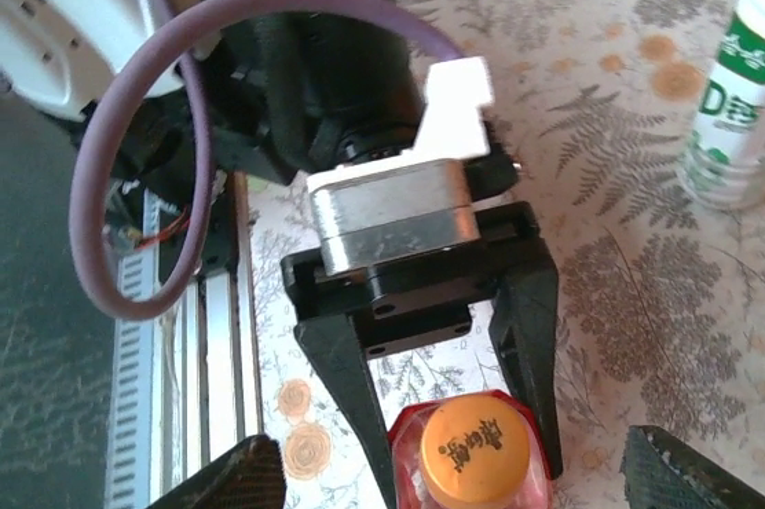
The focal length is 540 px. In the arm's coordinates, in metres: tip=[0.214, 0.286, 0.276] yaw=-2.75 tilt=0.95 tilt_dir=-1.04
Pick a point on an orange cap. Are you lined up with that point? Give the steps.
Orange cap: at (475, 436)
Spot straight below the gripper: (488, 481)
Gap right in the image ≈ -0.003 m
Gap up in the image ≈ 0.011 m
Image right, in the arm's axes = (cos(yaw), sin(yaw)) = (cos(-2.75), sin(-2.75)) = (-0.924, -0.382)
Image up, in the arm's axes = (-sin(yaw), cos(yaw)) = (0.382, -0.924)
Move = gap right · image right + gap up · image up = -0.003 · (-0.924, -0.382) + 0.011 · (0.382, -0.924) = (0.007, -0.009) m
Goal = tip + move = (0.214, 0.286) + (0.007, -0.009) = (0.221, 0.277) m
Distance to move = √(0.007² + (-0.009)²) = 0.011 m
Lined up (within 0.02 m)? 0.011 < 0.02, so yes
